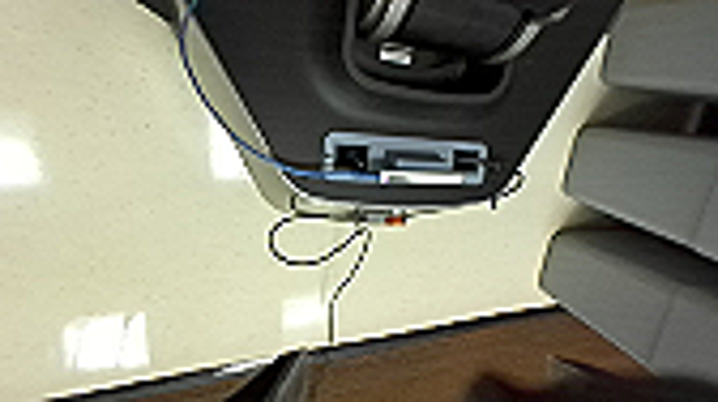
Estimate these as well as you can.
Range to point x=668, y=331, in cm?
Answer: 86.7 cm.
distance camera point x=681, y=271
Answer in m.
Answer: 0.900 m.
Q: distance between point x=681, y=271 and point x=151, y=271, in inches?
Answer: 46.0 in.
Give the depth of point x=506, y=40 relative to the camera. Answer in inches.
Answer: 16.2 in.
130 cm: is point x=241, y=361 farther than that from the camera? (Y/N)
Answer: N.
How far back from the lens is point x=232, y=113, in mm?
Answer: 427 mm.
